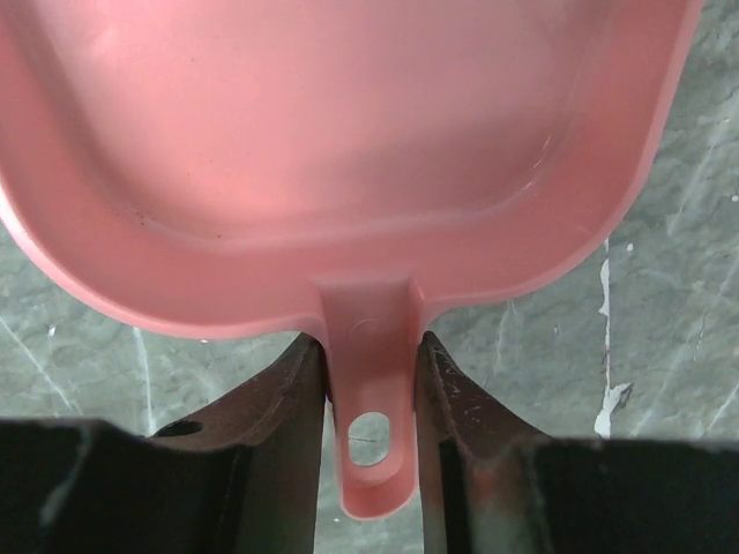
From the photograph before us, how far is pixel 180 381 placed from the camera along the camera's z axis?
0.648ft

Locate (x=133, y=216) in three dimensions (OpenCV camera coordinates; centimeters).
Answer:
(-6.2, -1.6, 13.4)

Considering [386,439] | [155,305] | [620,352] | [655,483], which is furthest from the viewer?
[386,439]

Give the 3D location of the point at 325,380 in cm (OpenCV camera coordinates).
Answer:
(-1.1, 2.6, 12.7)

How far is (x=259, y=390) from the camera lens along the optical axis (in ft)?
0.32

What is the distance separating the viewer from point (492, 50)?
12.8 cm

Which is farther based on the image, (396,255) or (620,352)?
(620,352)

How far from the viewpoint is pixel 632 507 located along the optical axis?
3.1 centimetres

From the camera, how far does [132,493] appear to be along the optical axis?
4.1 centimetres

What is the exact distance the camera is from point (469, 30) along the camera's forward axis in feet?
0.42

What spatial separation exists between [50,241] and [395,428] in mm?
98

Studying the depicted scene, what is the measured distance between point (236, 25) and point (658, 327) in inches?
6.76

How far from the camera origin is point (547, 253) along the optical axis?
13.0cm

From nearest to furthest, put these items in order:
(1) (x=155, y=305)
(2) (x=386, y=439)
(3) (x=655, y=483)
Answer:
1. (3) (x=655, y=483)
2. (1) (x=155, y=305)
3. (2) (x=386, y=439)

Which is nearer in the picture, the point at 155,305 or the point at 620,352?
the point at 155,305

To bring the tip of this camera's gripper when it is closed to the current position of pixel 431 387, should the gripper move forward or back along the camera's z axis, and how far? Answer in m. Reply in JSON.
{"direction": "back", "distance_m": 0.049}

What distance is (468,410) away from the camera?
87 millimetres

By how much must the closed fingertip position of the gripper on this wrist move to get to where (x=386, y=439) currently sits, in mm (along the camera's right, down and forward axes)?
(5, 49, 59)

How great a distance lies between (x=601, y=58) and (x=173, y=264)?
122 millimetres

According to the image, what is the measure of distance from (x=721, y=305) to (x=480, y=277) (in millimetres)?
110

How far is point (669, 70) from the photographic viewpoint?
0.11 meters

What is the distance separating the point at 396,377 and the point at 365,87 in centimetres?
7.9

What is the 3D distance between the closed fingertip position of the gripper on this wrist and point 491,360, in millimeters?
61

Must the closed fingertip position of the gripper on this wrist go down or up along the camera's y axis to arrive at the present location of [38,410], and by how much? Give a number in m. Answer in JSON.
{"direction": "down", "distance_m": 0.035}

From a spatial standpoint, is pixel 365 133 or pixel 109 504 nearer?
pixel 109 504

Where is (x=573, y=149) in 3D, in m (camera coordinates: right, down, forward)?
(0.056, -0.035, 0.134)

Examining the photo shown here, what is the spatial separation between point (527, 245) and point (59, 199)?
114mm
